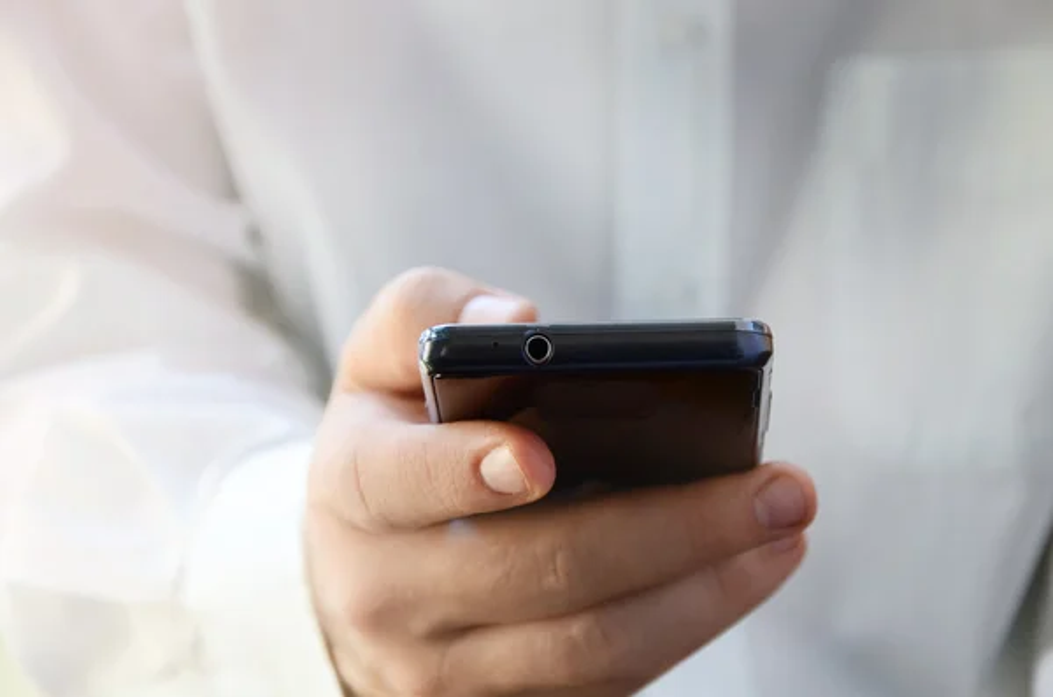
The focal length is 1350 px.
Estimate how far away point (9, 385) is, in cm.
40.8
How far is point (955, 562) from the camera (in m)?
0.405
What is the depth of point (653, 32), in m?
0.399
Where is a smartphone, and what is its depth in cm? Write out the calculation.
Position in the image: (613, 394)
Endpoints: (423, 376), (767, 411)
Size in pixels = √((767 - 423)² + (411 - 376)²) = 346 px
True size ≈ 7.0 cm
Depth = focal length × true size / size in pixels = 1350 × 7.0 / 346 = 27.3 cm
